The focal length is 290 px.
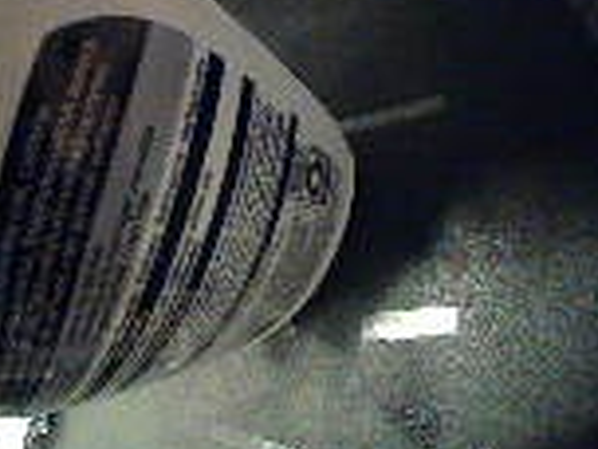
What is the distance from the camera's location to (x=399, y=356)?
0.110 m

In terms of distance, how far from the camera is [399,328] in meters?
0.110

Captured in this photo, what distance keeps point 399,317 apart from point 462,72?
9.4 centimetres

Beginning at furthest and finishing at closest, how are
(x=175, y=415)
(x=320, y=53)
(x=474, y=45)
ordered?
(x=175, y=415), (x=320, y=53), (x=474, y=45)

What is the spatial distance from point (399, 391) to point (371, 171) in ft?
0.279

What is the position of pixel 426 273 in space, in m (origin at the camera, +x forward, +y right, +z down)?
(0.107, 0.046, 0.019)

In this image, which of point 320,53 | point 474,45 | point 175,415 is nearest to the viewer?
point 474,45

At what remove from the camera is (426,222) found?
107 mm

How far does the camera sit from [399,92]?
110 millimetres

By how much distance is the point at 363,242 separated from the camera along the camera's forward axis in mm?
115

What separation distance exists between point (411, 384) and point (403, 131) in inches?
3.72

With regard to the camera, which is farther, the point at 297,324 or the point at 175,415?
the point at 175,415

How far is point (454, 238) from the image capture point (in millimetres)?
104

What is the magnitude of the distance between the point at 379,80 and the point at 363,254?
6.9cm

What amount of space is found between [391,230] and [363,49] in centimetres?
7.6

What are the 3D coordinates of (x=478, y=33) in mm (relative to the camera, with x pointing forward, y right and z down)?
(97, 78, -70)

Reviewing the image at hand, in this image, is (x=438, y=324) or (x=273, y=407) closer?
(x=438, y=324)

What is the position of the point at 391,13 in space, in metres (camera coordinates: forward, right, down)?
(0.109, 0.046, -0.088)

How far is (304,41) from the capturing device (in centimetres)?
12.4

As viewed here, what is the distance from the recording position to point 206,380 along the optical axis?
0.139m

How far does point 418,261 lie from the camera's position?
108 mm

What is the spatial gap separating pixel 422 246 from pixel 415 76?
65mm

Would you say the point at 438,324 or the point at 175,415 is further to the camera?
the point at 175,415
